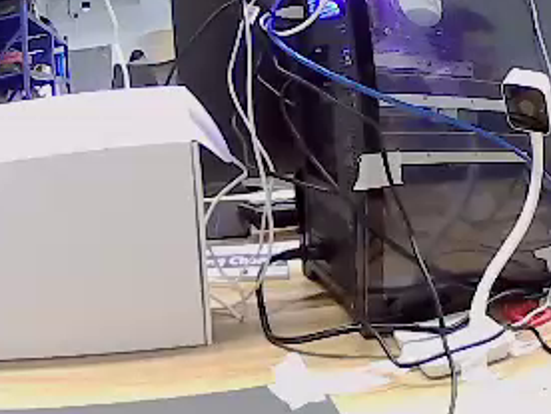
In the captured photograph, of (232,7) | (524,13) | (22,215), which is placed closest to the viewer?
(22,215)

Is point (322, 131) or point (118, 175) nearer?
point (118, 175)

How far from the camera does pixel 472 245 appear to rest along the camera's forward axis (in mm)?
541

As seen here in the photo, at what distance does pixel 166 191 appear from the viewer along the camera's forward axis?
482 mm

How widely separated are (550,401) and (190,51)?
0.549m

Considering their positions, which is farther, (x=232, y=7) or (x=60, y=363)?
(x=232, y=7)

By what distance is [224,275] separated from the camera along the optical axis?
0.713 metres

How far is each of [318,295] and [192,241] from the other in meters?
0.202

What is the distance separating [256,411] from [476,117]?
343 millimetres

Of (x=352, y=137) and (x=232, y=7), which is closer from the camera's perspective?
(x=352, y=137)

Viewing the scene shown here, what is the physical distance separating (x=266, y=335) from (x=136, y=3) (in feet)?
15.970

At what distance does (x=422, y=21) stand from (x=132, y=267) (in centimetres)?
35.5

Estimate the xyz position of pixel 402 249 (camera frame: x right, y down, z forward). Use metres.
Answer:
(0.120, 0.037, 0.520)

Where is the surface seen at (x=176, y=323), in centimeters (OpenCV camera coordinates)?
(-9.0, 10.7, 51.4)

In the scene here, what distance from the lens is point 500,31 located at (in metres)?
0.500

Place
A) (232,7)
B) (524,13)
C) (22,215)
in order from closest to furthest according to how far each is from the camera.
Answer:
1. (22,215)
2. (524,13)
3. (232,7)

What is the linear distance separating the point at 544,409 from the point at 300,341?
25.8 cm

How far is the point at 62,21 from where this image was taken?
15.246 feet

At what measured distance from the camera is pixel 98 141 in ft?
1.519

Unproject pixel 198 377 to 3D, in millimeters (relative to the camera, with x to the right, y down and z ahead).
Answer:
(-64, 144, 465)

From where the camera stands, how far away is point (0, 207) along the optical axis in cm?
45.0

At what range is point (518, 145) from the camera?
1.751 ft

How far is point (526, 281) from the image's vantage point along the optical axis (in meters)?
0.570
